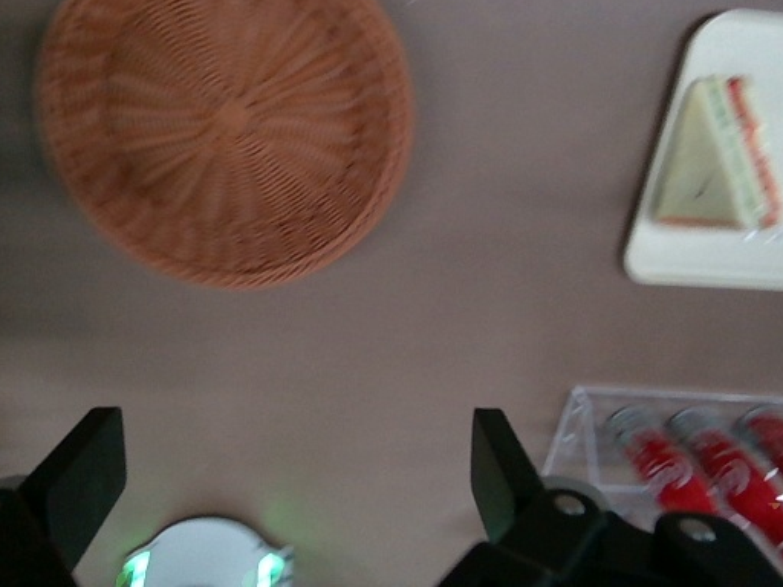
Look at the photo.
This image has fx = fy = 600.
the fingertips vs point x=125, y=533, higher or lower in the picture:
higher
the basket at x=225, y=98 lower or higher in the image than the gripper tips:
higher
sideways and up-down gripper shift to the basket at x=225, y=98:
left: 9.0 centimetres; up: 10.4 centimetres
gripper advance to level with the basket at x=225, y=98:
36.8 centimetres
